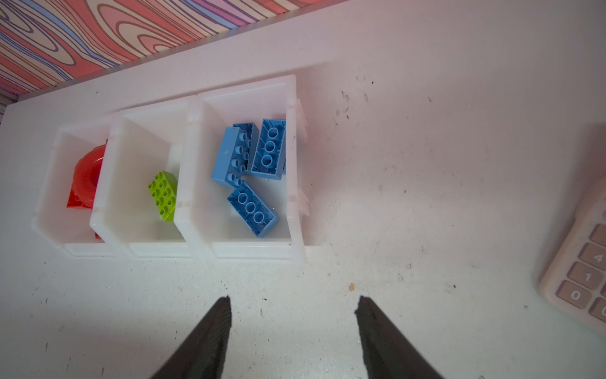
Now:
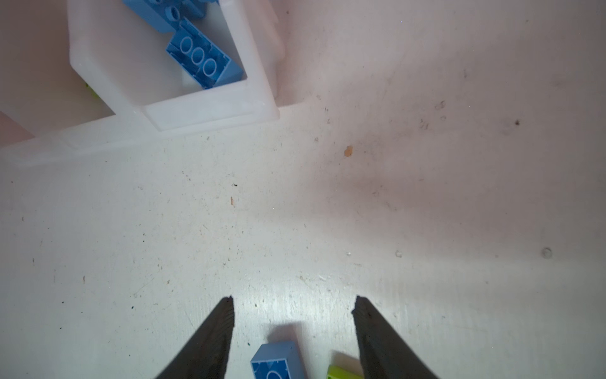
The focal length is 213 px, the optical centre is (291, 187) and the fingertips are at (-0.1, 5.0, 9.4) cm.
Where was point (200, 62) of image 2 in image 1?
[252, 212]
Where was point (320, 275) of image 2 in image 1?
[327, 376]
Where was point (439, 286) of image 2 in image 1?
out of view
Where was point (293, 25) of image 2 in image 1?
[315, 193]
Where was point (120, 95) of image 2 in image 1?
[198, 237]
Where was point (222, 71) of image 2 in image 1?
[268, 223]
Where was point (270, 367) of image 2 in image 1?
out of view
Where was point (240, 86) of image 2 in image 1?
[285, 245]
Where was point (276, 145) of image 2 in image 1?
[299, 273]
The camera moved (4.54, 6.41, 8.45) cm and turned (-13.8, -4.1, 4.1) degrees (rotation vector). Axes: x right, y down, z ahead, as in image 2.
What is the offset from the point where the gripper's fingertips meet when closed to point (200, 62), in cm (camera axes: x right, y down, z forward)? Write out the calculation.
In image 1: (252, 212)
Lens distortion: small, but non-square pixels can throw off triangulation
Depth ≈ 17.3 cm
Right of the camera ≈ -7.3 cm
Down from the camera ≈ -9.6 cm
From the fingertips = (right, down, depth) − fingertips = (-7.3, -9.6, 17.3) − (-0.1, 5.0, 9.4) = (-7.2, -14.6, 7.9) cm
Between the fingers? no
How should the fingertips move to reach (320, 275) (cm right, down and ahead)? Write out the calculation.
In image 1: (327, 376)
Lens distortion: small, but non-square pixels can throw off triangulation
Depth ≈ 16.8 cm
Right of the camera ≈ 2.3 cm
Down from the camera ≈ 6.5 cm
From the fingertips = (right, down, depth) − fingertips = (2.3, 6.5, 16.8) − (-0.1, 5.0, 9.4) = (2.4, 1.5, 7.4) cm
Between the fingers? no
